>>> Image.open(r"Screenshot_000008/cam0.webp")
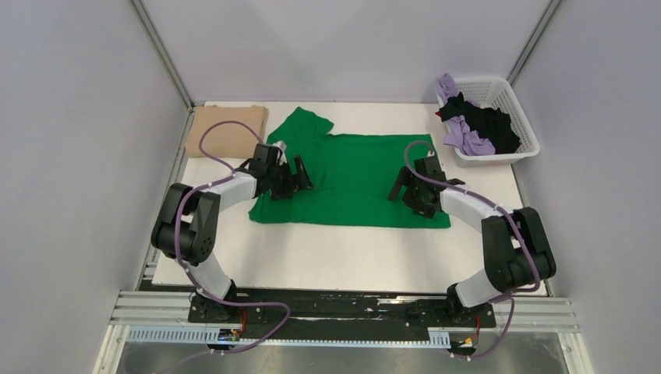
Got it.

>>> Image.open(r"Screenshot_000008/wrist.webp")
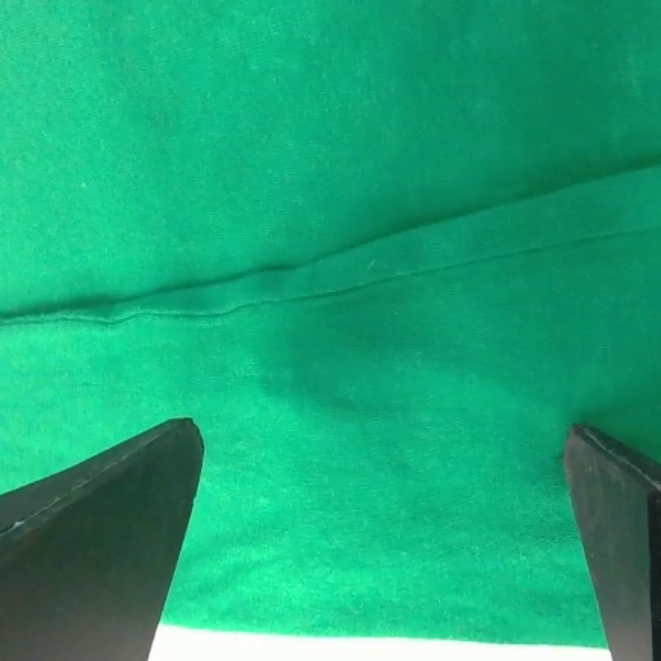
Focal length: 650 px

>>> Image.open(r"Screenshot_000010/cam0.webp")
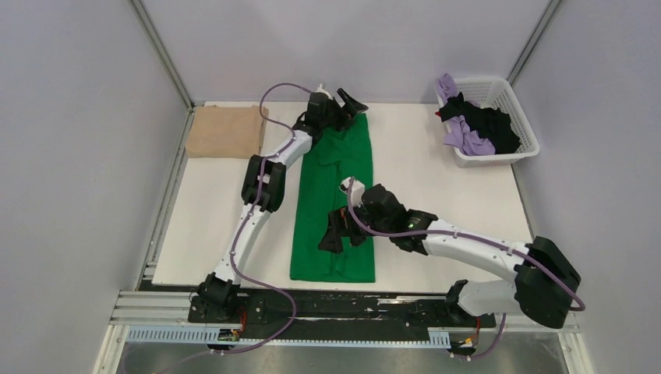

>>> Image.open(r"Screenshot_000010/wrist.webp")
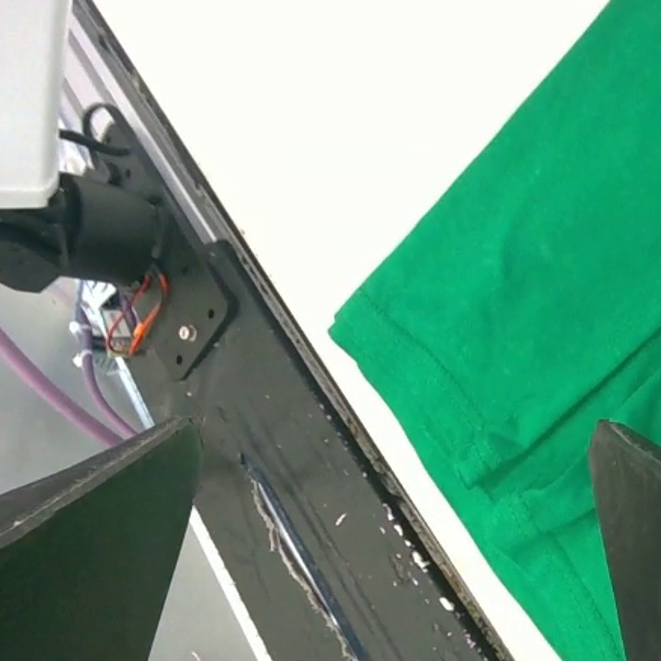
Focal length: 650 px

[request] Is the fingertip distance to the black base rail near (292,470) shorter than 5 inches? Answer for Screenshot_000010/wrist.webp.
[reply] No.
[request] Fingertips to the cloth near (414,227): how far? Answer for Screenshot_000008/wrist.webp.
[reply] The cloth near (414,227) is located 1.9 inches from the end effector's fingertips.
